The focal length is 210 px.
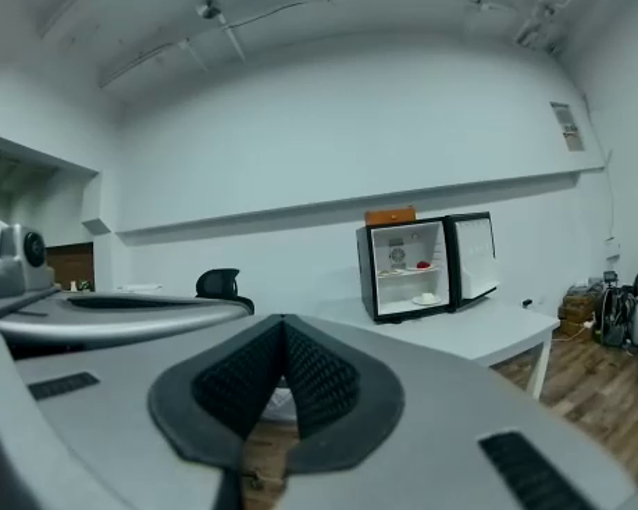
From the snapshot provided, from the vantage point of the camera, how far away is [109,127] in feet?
4.47

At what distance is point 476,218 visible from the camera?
3.480 feet

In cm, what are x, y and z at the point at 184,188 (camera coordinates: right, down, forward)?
(-116.4, -54.9, 151.7)

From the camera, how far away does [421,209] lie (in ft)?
5.07

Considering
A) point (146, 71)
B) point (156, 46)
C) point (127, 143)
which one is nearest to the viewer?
point (156, 46)

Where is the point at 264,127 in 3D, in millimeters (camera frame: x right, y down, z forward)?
(-423, -1030, 1451)

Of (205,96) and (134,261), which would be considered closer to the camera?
(205,96)

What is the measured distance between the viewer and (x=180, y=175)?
151.4 centimetres

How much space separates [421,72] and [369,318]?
6.607 ft

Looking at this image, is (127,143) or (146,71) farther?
(127,143)

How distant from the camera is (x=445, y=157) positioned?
4.581 feet

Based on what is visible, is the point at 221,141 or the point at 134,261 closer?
the point at 221,141

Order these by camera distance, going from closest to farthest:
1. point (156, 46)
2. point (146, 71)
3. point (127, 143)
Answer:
point (156, 46)
point (146, 71)
point (127, 143)

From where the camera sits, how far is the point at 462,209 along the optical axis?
4.988 feet

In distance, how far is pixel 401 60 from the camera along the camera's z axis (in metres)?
1.35

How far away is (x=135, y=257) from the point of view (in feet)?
5.67

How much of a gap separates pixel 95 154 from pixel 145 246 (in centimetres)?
117.1

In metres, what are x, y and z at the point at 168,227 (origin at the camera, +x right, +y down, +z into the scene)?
(-1.359, -0.211, 1.606)

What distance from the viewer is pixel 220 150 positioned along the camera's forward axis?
58.28 inches

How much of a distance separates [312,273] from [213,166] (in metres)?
1.20

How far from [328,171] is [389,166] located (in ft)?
1.49

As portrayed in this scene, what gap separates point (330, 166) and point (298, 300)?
3.474ft

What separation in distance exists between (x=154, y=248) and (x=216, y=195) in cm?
92.5
